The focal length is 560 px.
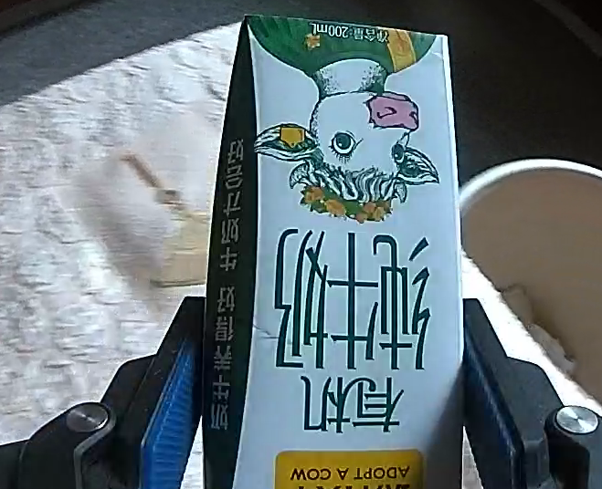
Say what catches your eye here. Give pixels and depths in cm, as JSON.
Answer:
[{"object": "upside-down milk carton", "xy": [338, 296], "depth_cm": 10.4}]

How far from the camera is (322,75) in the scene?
113mm

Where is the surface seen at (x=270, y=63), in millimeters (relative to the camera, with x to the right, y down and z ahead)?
(-7, -38, 113)

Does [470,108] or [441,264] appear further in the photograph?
[470,108]

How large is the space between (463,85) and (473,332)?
1146 mm

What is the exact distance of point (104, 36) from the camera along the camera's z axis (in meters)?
1.193

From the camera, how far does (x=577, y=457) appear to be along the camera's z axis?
0.235 feet

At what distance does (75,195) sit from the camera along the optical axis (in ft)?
1.012

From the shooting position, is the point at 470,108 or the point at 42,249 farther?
the point at 470,108

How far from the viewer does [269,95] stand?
0.112 meters

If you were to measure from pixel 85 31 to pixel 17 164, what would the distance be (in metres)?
1.046

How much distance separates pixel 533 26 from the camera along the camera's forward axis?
124.3cm

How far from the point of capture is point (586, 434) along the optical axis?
0.074 metres

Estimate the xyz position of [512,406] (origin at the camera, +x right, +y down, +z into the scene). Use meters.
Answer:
(0.034, 0.027, 0.085)

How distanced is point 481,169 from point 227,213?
1.002 m

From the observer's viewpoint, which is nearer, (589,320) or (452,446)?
(452,446)

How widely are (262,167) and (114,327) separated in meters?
0.192

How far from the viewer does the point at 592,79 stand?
116.1 cm
